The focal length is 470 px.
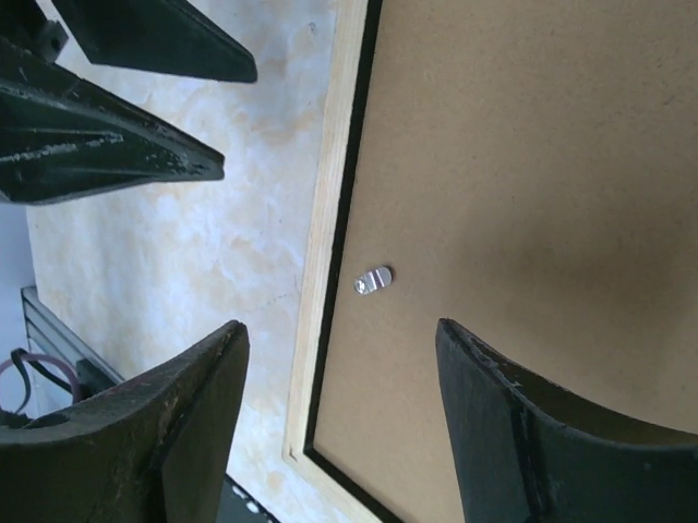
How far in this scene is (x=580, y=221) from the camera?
13.6 cm

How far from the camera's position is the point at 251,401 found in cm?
30.0

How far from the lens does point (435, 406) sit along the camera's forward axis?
0.605 ft

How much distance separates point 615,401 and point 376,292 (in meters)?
0.093

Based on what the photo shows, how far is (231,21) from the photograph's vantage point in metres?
0.246

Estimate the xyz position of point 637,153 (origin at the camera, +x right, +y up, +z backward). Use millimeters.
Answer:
(77, 29, -124)

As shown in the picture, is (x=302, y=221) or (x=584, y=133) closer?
(x=584, y=133)

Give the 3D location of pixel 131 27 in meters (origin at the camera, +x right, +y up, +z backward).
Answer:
(-0.087, 0.094, -0.189)

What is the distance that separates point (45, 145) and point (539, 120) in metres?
0.163

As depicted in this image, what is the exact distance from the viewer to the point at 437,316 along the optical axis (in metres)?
0.176

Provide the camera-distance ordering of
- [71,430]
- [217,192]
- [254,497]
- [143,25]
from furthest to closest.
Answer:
1. [254,497]
2. [217,192]
3. [143,25]
4. [71,430]

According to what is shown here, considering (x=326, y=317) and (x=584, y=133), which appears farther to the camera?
(x=326, y=317)

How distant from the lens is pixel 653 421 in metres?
0.132

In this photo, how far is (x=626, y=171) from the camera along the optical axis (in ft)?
0.414

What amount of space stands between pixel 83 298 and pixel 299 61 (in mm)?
382

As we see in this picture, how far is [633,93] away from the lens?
0.123 metres

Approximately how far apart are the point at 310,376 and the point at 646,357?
5.58 inches

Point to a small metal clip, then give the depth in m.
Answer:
(373,279), 0.190 m
